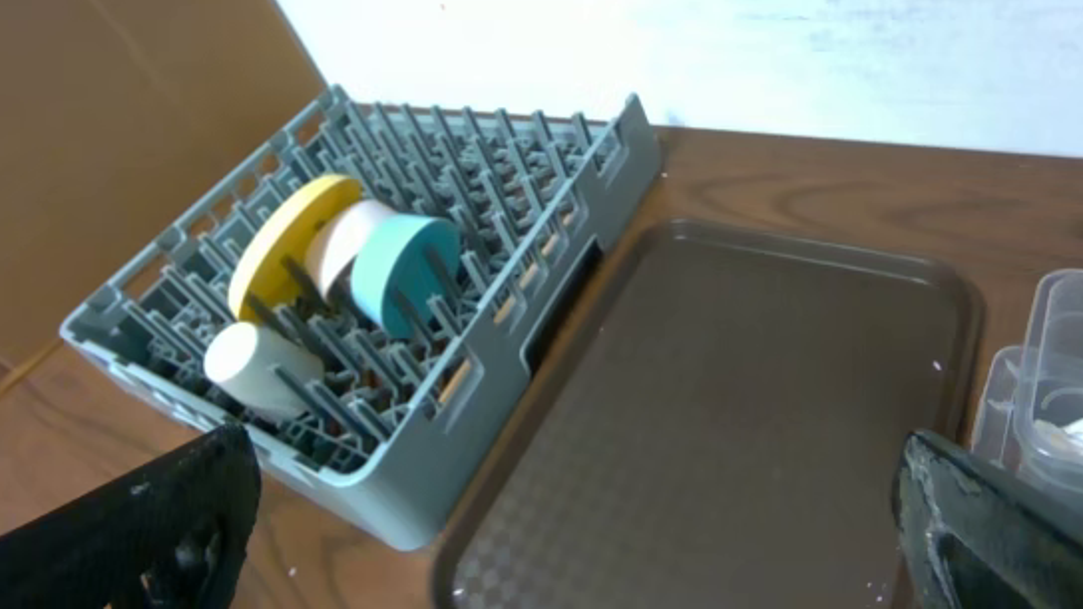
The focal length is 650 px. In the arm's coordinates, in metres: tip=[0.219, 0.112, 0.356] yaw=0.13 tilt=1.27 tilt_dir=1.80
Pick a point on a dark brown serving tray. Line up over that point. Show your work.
Dark brown serving tray: pixel (685, 488)
Going straight down, the gripper lands: below the picture
Offset right in the picture ≈ -0.035 m
Offset up in the picture ≈ 0.177 m
Picture right, in the arm's axes = (cos(yaw), sin(yaw)) = (cos(0.13), sin(0.13)) = (0.992, 0.130)
Picture up, in the arm's axes = (-sin(yaw), cos(yaw)) = (-0.130, 0.992)
Move = offset right * picture right + offset up * picture up = -0.035 * (0.992, 0.130) + 0.177 * (-0.130, 0.992) = (-0.058, 0.171) m
New position = tip + move = (0.219, 0.112) + (-0.058, 0.171) = (0.161, 0.283) m
Distance to move = sqrt((-0.058)^2 + 0.171^2) = 0.181 m
Already lined up (within 0.02 m)? 0.181 >= 0.02, so no
